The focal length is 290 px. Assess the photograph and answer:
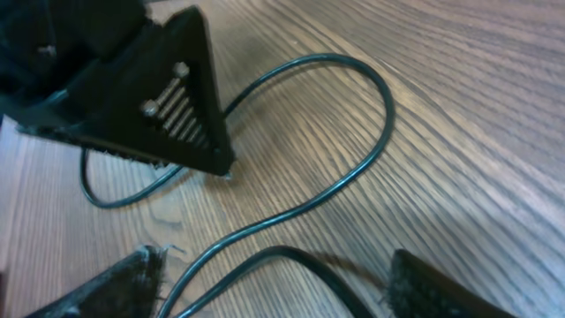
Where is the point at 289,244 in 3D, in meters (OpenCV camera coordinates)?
(0.005, 0.045, 0.150)

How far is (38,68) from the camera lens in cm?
8.2

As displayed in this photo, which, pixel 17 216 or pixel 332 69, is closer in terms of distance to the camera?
pixel 332 69

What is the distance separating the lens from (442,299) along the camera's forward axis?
0.065 m

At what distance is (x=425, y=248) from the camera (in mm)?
121

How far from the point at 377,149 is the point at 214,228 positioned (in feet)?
0.351

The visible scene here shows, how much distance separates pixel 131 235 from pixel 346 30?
0.211 metres

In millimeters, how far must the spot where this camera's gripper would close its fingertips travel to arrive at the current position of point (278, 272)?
57

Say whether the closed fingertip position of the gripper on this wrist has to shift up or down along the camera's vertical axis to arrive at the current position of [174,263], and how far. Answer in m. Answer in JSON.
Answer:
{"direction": "down", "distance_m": 0.032}

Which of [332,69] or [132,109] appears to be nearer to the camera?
[132,109]

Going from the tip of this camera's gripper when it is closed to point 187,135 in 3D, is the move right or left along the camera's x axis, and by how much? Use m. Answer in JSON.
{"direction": "left", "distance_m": 0.043}

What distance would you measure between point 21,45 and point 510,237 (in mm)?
174

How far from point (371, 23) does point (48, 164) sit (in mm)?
363

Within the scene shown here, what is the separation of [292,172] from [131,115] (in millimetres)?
93

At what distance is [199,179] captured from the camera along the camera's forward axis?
0.201 m

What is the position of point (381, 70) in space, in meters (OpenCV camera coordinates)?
(0.060, -0.051, 0.168)

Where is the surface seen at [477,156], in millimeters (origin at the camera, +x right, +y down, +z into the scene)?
(88, 0, 126)

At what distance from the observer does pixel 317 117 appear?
17.5 centimetres

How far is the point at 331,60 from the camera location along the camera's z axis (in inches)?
7.44

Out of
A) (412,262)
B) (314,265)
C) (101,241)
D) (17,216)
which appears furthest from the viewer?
(17,216)

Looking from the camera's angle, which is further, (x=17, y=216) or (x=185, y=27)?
(x=17, y=216)

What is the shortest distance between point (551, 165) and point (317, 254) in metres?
0.104

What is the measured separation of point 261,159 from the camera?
18.2cm

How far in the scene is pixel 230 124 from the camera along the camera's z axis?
209 mm

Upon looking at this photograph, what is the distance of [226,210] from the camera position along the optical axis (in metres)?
0.178

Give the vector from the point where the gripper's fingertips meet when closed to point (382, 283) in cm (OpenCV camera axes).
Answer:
(4.4, 1.9, 2.8)

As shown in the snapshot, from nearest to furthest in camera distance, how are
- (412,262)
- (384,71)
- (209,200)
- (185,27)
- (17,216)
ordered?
(412,262), (185,27), (384,71), (209,200), (17,216)
